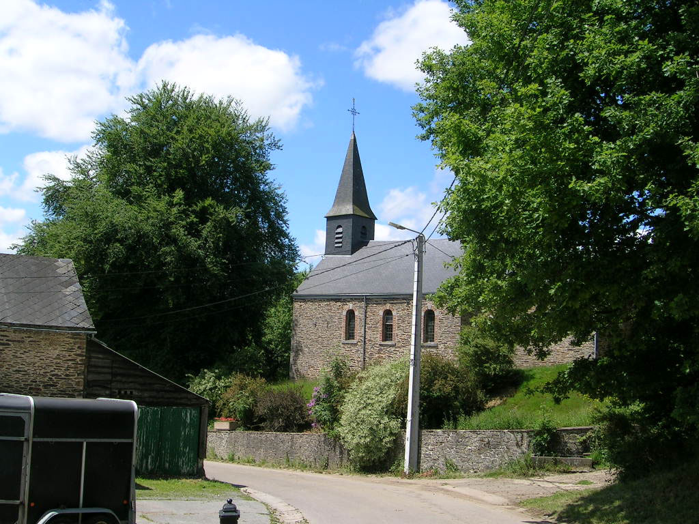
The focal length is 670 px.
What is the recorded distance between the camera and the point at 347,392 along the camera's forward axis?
28.3 meters

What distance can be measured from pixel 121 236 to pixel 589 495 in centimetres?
2657

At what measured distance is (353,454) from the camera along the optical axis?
944 inches

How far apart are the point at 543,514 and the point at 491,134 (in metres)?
7.94

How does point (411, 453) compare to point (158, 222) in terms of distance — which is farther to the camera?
point (158, 222)

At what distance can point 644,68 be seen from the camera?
10.3 m

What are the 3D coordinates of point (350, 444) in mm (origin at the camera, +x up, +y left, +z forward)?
(-6525, -37, 23938)

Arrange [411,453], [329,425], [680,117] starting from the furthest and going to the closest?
[329,425] > [411,453] > [680,117]

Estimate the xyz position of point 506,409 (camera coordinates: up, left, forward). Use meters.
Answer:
(-5.62, -5.99, 25.61)

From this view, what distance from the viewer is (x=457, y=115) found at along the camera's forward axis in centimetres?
1361

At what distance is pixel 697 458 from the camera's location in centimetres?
1259

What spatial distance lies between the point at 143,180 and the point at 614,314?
3046 cm

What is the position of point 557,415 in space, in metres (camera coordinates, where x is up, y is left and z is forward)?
(-5.52, -7.45, 24.02)

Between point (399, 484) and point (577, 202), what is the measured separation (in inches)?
493

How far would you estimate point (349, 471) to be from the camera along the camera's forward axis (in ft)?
80.8

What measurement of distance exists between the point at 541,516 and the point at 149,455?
42.0ft

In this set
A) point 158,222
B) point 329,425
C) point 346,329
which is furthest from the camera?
point 346,329

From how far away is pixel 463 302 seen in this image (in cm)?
1453

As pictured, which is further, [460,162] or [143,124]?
[143,124]

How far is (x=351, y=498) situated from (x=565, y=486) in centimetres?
528

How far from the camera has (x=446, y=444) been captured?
21.9m

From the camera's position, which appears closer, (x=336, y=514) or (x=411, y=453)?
(x=336, y=514)

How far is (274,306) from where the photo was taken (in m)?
40.9
